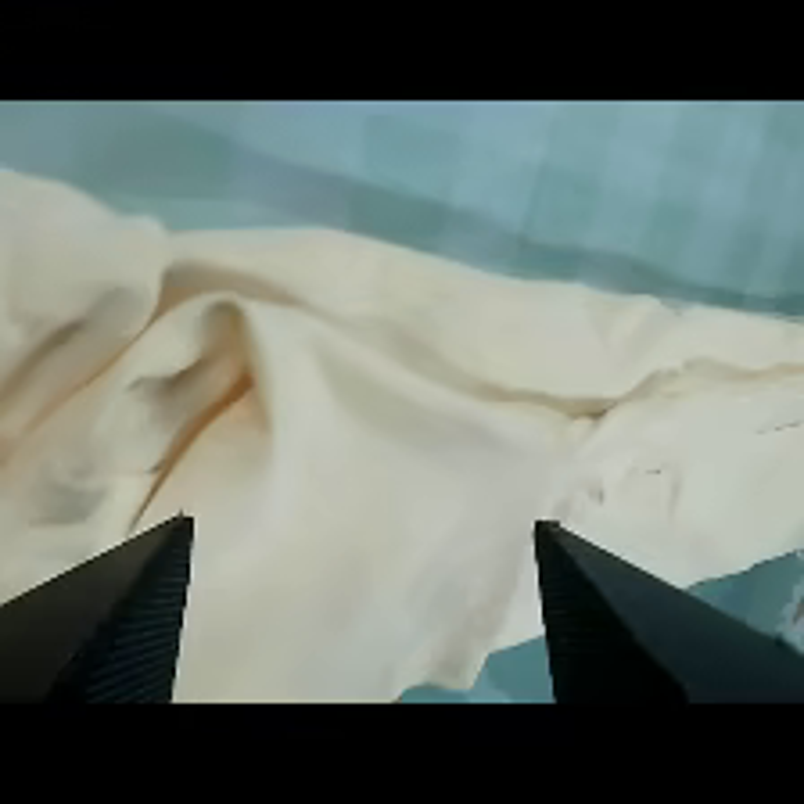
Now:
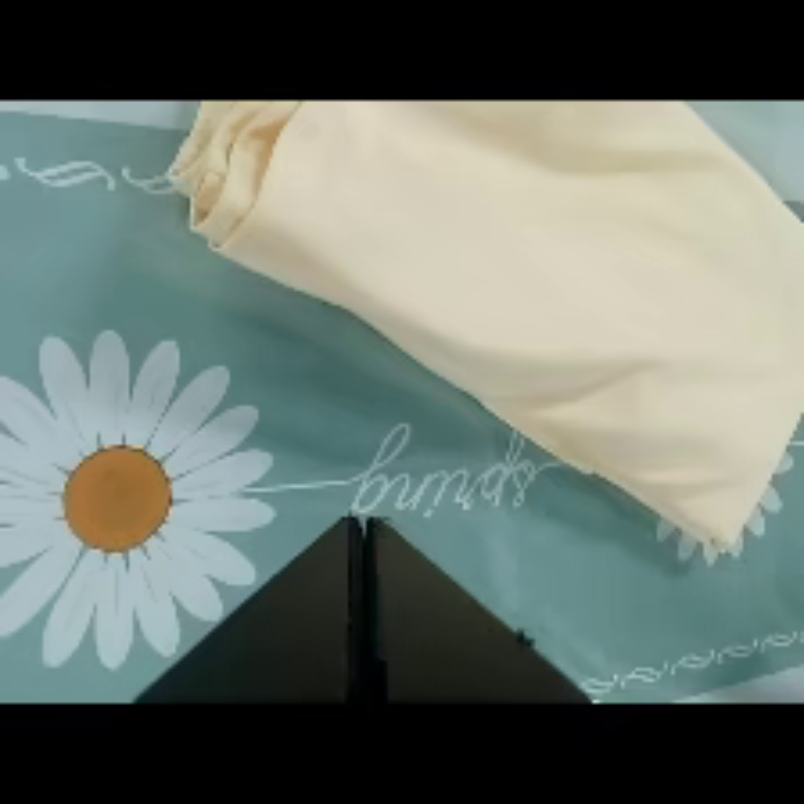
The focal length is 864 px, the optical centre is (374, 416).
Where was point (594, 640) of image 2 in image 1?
out of view
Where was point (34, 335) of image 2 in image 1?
out of view
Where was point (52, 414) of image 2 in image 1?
out of view
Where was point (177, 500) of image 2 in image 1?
out of view
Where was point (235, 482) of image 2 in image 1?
out of view
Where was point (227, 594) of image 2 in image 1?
out of view
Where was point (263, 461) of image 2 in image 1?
out of view
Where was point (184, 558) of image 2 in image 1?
out of view
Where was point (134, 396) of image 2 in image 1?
out of view
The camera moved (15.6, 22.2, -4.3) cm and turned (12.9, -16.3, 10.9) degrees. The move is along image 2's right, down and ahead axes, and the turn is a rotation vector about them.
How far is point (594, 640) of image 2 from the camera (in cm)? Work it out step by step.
Match in image 1: out of view, so can't triangulate
Depth ≈ 42.7 cm
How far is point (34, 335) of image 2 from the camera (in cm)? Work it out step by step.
Match in image 1: out of view, so can't triangulate
Depth ≈ 29.6 cm
